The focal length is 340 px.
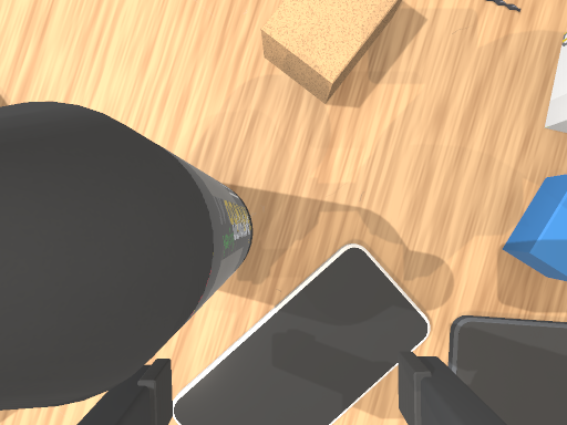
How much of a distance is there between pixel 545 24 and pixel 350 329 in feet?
0.761

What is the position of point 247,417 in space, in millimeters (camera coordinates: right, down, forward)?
(-22, 124, 204)

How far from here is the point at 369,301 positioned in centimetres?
20.6

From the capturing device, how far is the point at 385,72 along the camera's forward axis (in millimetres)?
218

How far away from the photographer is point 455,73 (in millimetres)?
218

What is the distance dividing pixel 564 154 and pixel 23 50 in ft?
1.161

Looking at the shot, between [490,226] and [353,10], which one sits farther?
[490,226]

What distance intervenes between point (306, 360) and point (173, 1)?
242 millimetres

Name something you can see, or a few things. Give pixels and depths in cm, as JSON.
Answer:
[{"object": "bottle", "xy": [100, 250], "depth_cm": 5.4}, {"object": "box", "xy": [323, 39], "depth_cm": 18.4}, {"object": "phone", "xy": [310, 350], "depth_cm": 20.5}, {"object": "block", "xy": [544, 230], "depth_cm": 19.0}]

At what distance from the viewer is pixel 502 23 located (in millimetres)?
219

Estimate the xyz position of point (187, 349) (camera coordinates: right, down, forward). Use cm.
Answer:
(-6.0, 8.6, 21.3)

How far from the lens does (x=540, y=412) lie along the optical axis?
204 mm

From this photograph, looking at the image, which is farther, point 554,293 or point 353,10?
point 554,293

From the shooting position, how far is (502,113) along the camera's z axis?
217 mm

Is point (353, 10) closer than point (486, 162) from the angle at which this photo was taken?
Yes

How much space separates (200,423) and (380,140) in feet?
0.680

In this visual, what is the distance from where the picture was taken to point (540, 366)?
205 mm

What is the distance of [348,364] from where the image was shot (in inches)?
8.07
